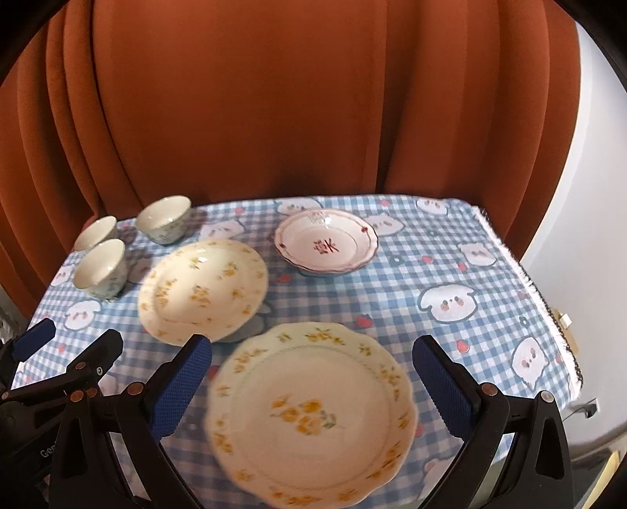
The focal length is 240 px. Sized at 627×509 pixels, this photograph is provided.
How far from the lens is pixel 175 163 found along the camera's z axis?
44.9cm

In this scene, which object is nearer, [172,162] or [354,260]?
[354,260]

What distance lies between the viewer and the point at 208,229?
1.558ft

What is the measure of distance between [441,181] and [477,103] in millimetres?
248

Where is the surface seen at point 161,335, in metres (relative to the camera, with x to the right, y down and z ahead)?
(-0.192, 0.085, 0.257)

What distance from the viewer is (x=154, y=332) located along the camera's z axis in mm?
259

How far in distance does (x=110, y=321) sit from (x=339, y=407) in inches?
15.17

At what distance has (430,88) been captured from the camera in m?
0.367

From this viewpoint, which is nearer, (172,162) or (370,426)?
(370,426)

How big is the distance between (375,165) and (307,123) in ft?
0.617

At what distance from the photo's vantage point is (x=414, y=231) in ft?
1.578

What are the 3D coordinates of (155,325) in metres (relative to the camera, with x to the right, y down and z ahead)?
(-0.207, 0.076, 0.267)

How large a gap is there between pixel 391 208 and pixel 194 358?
538mm

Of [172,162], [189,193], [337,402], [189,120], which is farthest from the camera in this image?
[189,193]

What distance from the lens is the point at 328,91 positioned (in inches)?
14.73

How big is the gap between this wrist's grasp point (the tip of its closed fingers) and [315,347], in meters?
0.157

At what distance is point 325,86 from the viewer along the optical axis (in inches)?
14.45

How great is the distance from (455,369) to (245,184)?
1.788 ft

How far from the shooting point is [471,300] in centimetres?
34.7

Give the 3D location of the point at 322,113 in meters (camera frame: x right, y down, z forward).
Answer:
(0.022, -0.310, 0.412)

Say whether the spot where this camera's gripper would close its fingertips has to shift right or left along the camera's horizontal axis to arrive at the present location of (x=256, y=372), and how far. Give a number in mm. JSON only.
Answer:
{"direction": "left", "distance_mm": 64}

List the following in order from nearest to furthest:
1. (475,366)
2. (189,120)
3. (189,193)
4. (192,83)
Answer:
(475,366)
(192,83)
(189,120)
(189,193)

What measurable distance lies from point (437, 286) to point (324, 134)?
36.9cm

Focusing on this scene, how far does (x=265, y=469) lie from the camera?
0.175 m

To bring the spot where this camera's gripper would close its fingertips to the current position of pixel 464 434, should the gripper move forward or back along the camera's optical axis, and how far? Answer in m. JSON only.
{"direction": "back", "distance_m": 0.074}

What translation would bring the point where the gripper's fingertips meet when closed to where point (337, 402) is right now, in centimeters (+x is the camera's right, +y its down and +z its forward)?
(2.7, 11.2, 10.9)
